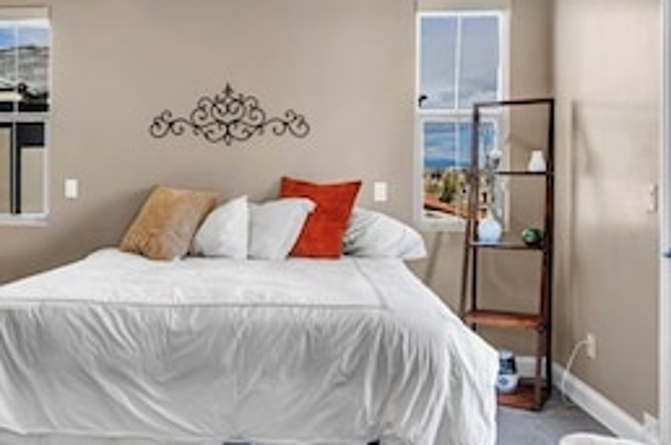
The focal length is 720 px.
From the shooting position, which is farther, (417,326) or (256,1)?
(256,1)

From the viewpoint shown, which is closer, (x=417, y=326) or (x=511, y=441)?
(x=417, y=326)

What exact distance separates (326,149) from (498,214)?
115 cm

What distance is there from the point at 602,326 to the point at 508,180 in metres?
1.15

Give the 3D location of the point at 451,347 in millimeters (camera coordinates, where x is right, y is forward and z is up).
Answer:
(364, 2494, -408)

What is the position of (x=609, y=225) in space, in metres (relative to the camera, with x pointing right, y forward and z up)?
(1.32, 3.80, 0.00)

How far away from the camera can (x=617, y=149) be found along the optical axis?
145 inches

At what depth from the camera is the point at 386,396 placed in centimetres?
248

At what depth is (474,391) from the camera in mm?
2509

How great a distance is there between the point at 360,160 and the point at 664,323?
2.01 m

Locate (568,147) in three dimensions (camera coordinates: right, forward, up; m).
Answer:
(1.31, 4.38, 0.45)

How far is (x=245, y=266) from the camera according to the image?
3.63 metres

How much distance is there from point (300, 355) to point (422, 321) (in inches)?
16.9

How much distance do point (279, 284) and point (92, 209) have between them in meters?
2.16

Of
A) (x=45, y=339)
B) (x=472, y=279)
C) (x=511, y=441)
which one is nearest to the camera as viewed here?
(x=45, y=339)

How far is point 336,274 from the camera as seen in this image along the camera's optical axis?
134 inches

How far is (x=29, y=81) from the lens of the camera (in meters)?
4.57

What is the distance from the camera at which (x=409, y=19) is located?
15.1ft

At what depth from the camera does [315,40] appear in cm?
456

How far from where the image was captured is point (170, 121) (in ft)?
15.0

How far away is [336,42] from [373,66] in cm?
28

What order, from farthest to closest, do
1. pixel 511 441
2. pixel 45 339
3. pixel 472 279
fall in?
pixel 472 279
pixel 511 441
pixel 45 339
